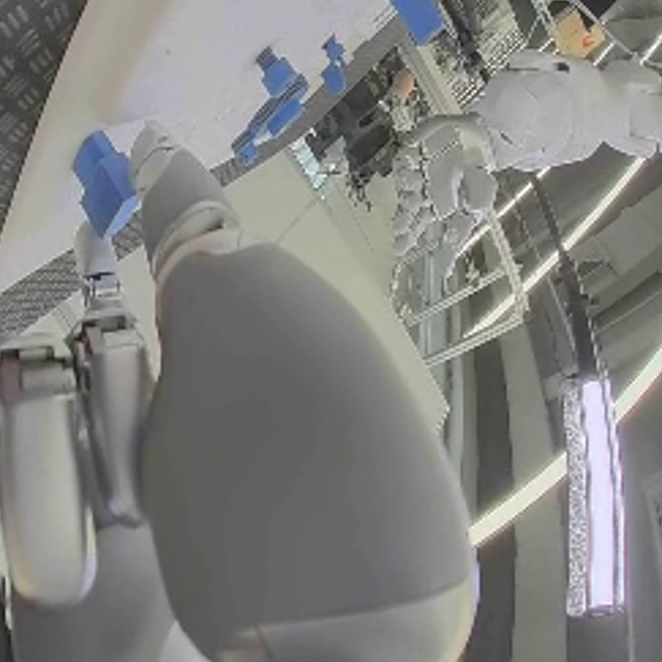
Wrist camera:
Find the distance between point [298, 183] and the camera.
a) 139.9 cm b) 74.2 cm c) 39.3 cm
a
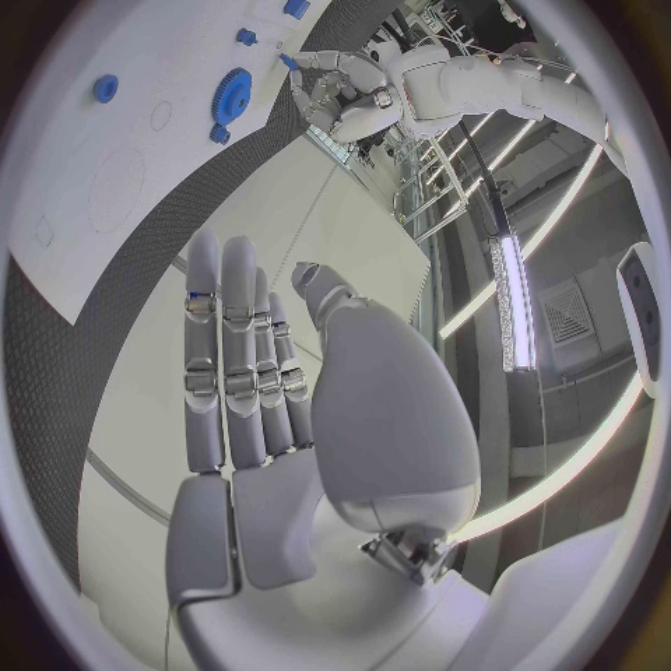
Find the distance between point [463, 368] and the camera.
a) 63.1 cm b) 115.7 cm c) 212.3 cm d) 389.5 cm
c
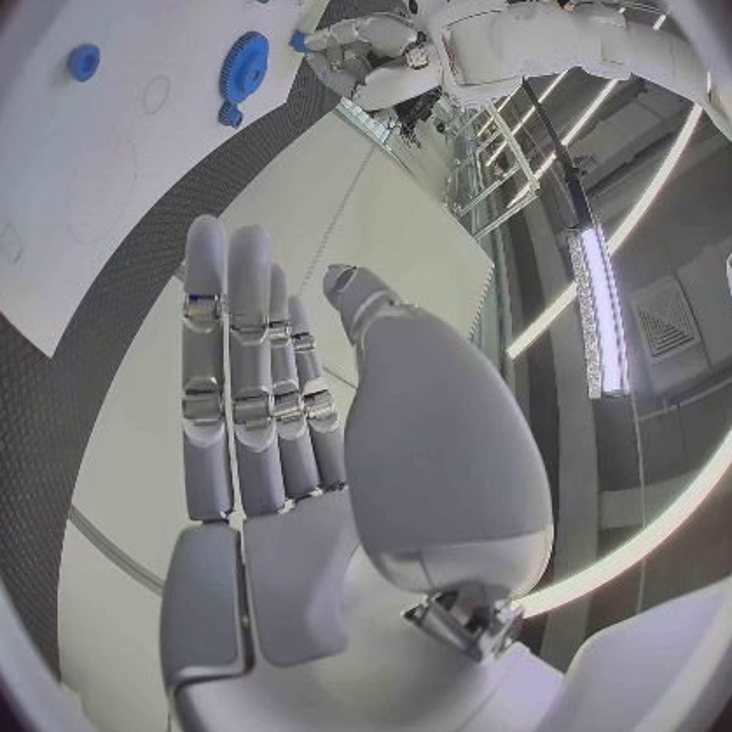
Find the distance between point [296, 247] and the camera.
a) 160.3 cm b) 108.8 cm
b
